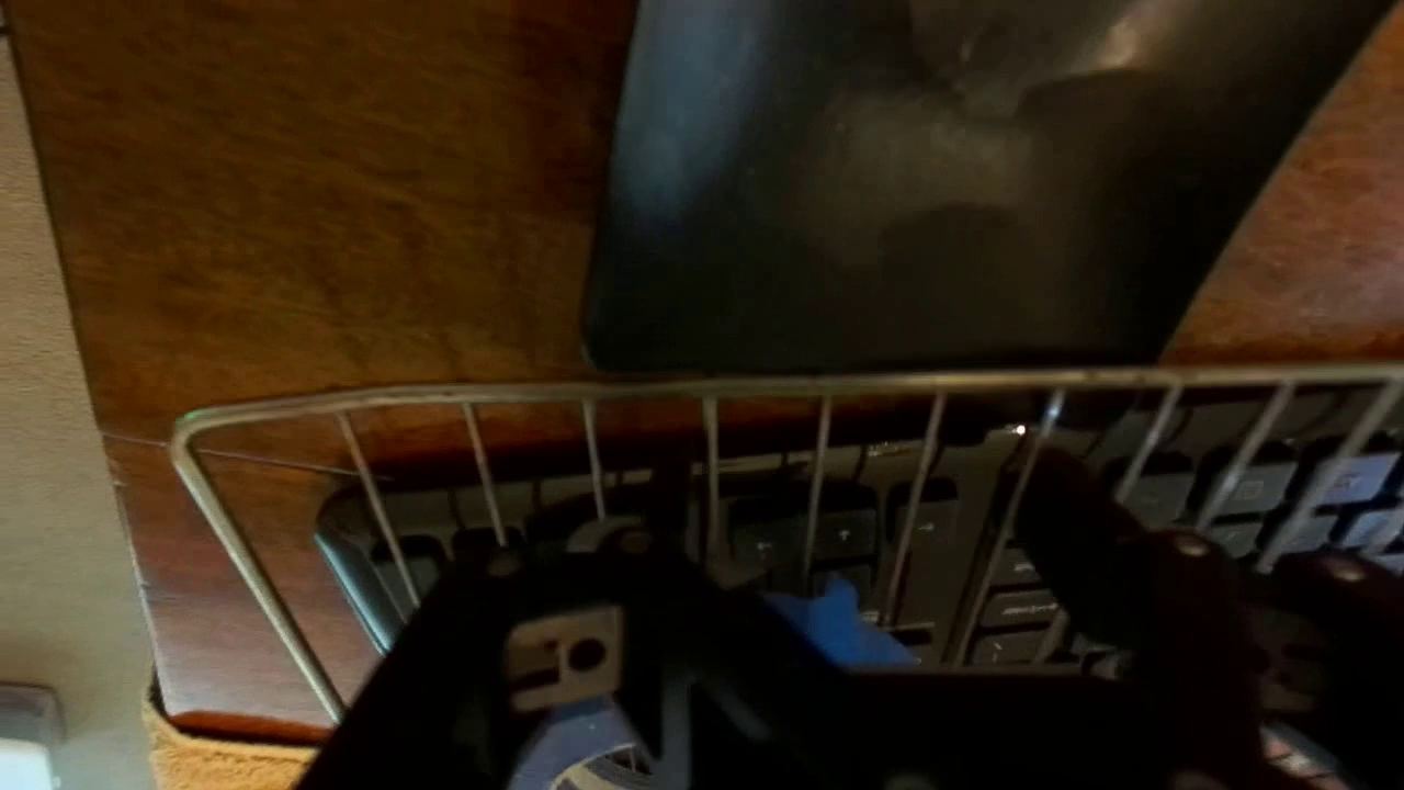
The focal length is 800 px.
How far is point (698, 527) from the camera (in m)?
0.19
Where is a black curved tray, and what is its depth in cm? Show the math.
Location: (931, 240)
Edge pixels: (608, 187), (1263, 187)
Span in the image = 1263 - 608 = 655 px
Real span ~ 9.3 cm
Distance from the camera = focal length * real span / span in the image = 800 * 9.3 / 655 = 11.4 cm
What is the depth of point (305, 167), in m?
0.13
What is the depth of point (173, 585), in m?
0.21
